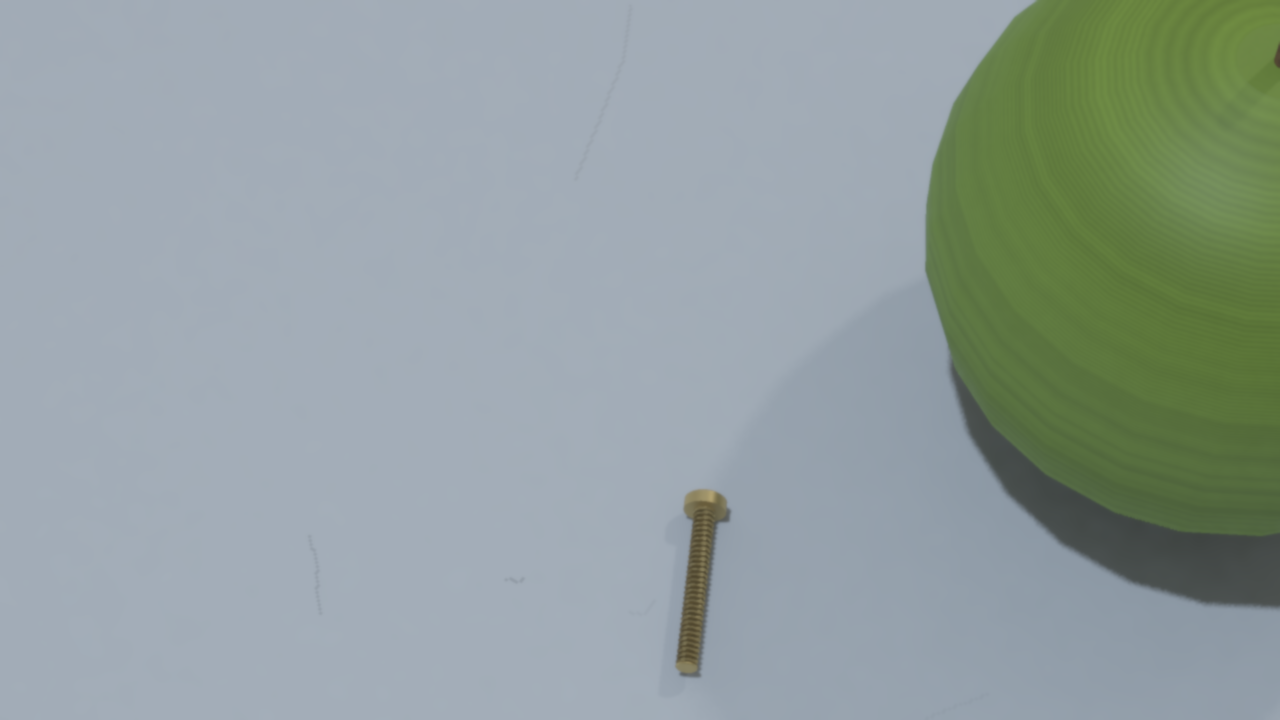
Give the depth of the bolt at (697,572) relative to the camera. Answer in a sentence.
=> The picture puts the bolt at (697,572) at a depth of 0.366m.
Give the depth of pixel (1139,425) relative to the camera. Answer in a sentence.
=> The picture puts pixel (1139,425) at a depth of 0.331m.
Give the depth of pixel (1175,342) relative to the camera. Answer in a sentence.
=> The picture puts pixel (1175,342) at a depth of 0.323m.
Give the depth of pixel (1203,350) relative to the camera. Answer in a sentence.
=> The picture puts pixel (1203,350) at a depth of 0.322m.
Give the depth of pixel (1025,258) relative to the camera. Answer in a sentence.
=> The picture puts pixel (1025,258) at a depth of 0.332m.
